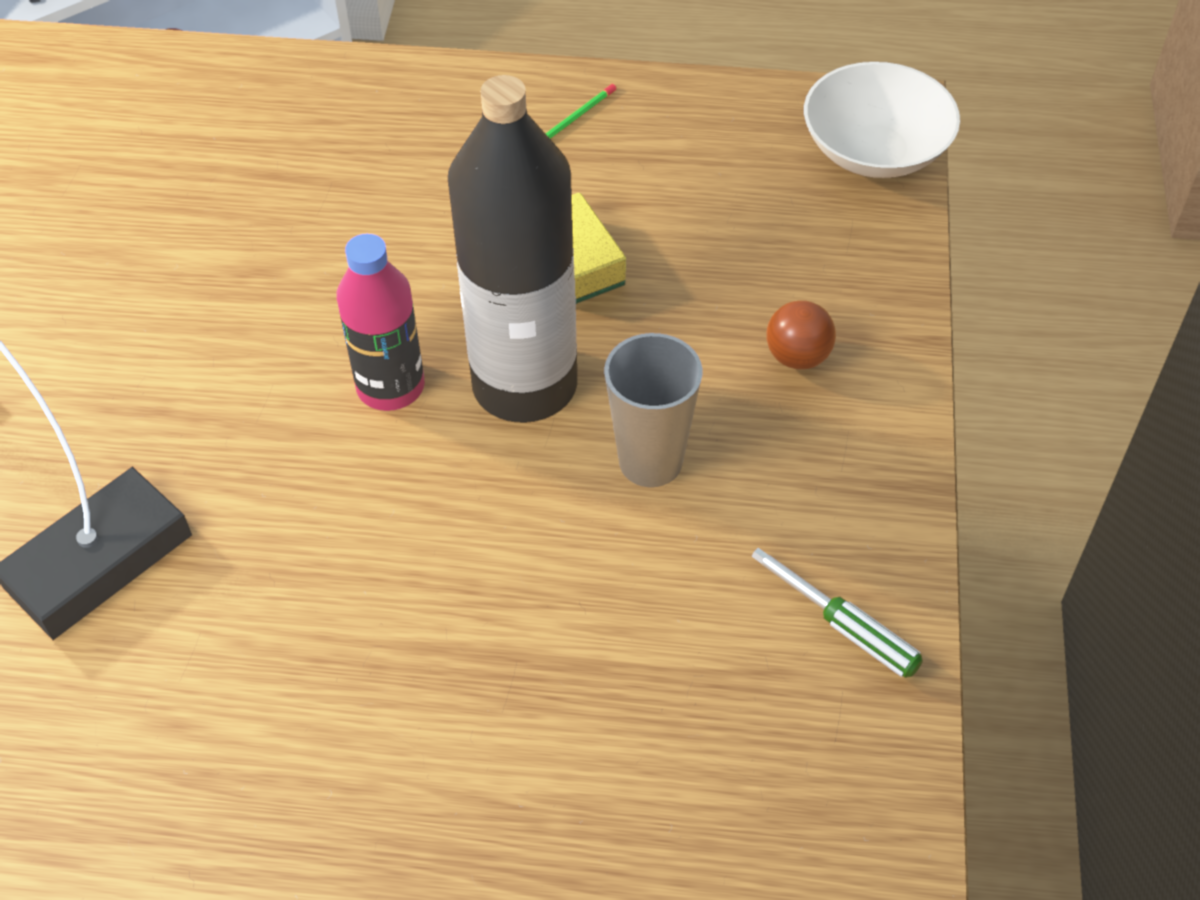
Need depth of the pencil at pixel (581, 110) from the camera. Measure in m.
about 1.51 m
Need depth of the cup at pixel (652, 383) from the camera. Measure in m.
about 1.24 m
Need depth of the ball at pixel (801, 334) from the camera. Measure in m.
about 1.29 m
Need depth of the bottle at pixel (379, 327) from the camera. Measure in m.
about 1.23 m
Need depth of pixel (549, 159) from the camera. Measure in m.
about 1.11 m
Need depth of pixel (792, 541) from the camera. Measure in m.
about 1.23 m
